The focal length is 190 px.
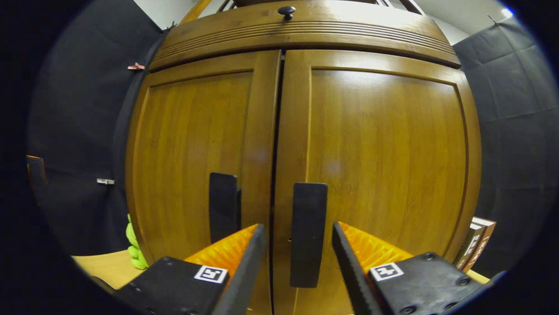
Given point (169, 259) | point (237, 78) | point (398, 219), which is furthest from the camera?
point (237, 78)

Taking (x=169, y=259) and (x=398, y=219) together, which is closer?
(x=169, y=259)

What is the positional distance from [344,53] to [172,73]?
271mm

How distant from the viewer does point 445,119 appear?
0.491 feet

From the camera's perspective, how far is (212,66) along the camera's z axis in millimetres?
220

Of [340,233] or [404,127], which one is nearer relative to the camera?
[340,233]

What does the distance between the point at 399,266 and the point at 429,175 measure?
15.1 cm

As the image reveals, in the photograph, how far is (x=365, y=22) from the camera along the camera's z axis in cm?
17.9

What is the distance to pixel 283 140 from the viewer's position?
193 millimetres

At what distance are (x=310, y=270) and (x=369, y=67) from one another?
0.266 meters

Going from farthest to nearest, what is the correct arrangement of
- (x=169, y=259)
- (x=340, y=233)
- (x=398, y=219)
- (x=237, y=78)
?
(x=237, y=78) → (x=398, y=219) → (x=340, y=233) → (x=169, y=259)

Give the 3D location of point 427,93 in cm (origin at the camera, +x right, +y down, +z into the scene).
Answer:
(18.3, -8.7, 15.7)

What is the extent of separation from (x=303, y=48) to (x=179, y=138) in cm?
22.0

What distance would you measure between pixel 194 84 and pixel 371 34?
269mm

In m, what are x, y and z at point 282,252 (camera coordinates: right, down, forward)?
(0.002, 0.127, 0.189)

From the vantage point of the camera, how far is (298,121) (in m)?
0.191

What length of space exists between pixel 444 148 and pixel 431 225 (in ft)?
0.357

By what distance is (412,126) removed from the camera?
16.2 cm

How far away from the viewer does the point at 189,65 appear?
230mm

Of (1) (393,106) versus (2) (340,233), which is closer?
(2) (340,233)

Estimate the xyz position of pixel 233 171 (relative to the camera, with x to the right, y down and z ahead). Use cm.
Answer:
(-5.3, 1.9, 20.5)

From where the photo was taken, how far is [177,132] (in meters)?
0.225

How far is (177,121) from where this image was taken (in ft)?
0.743
